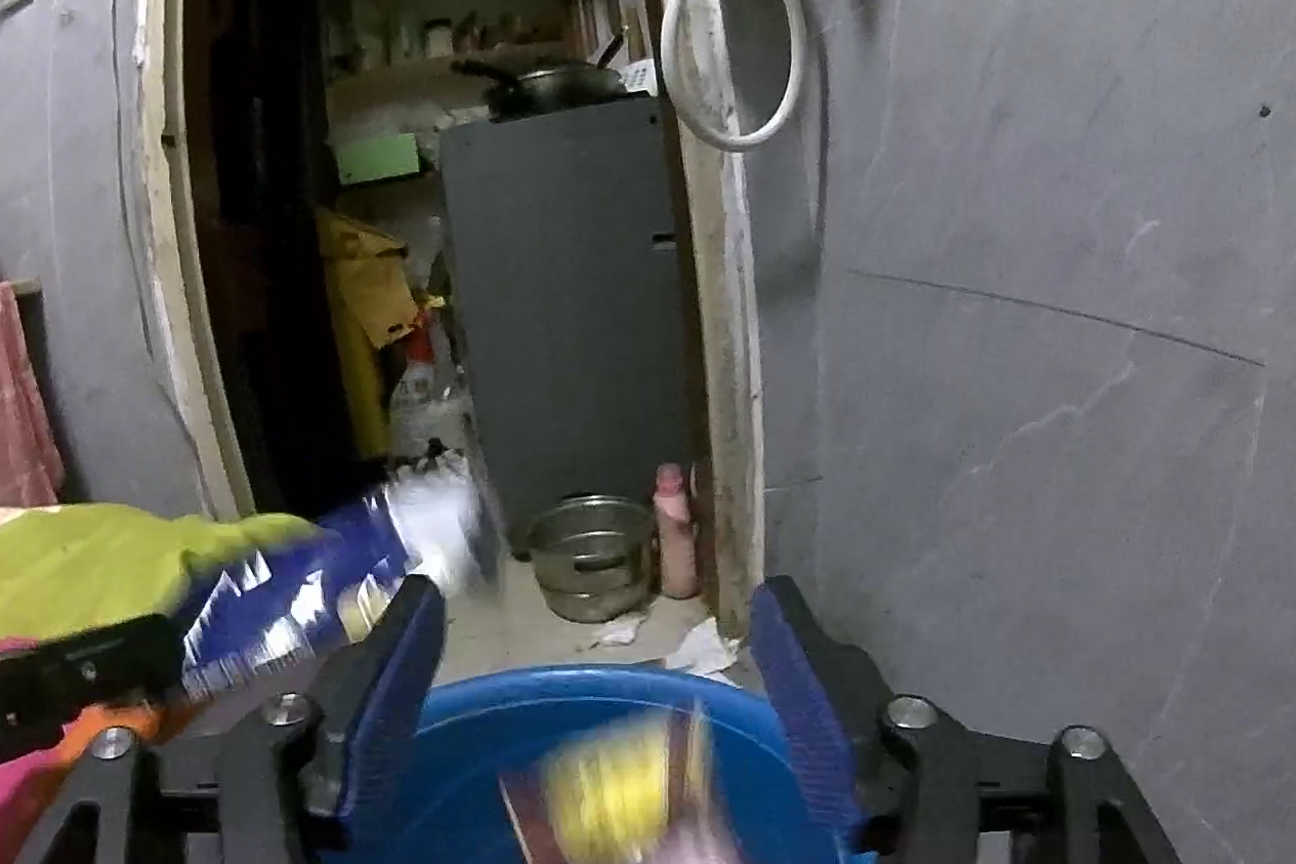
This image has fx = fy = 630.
**Question:** how wide the metal pot is? Report lengths in centimetres.
**Answer:** 21.1 cm.

**Question:** Compute the depth of the blue plastic tub in camera coordinates. Report lengths in centimetres.
**Answer:** 32.4 cm.

**Question:** What distance is the metal pot from the camera at? Report lengths in centimetres.
**Answer:** 104.3 cm.

**Question:** Taking depth into account, what's the distance between the metal pot seen at x=596, y=550 and the blue plastic tub seen at x=494, y=704? Report lengths in centimetres.
**Answer:** 72.5 cm.

